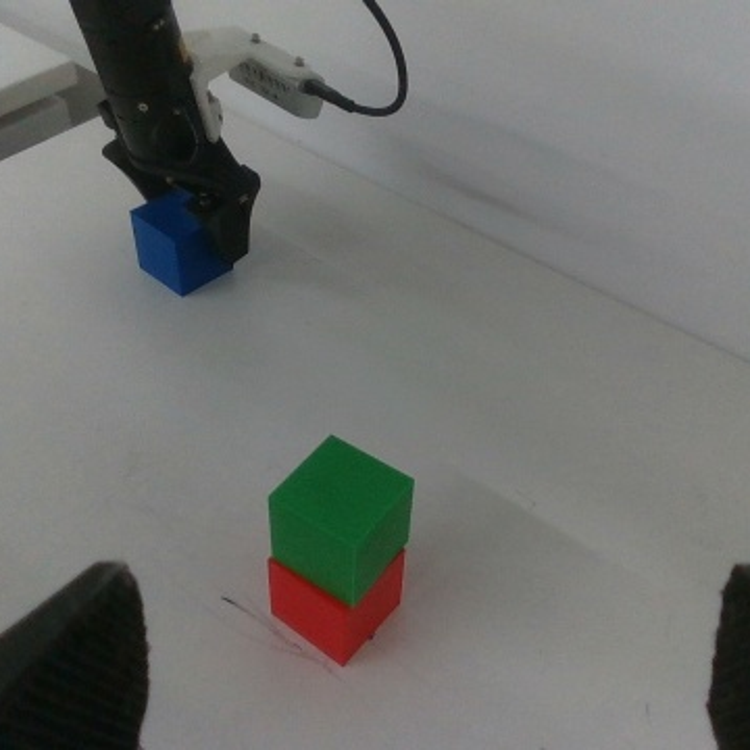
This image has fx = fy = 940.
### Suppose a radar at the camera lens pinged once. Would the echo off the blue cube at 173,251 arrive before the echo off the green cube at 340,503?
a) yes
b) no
b

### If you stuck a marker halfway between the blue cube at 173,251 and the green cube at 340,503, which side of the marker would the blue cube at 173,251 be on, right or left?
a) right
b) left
b

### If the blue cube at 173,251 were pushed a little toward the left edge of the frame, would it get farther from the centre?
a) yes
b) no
a

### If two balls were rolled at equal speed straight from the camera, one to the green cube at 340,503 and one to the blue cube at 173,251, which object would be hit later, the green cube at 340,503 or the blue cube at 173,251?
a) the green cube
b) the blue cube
b

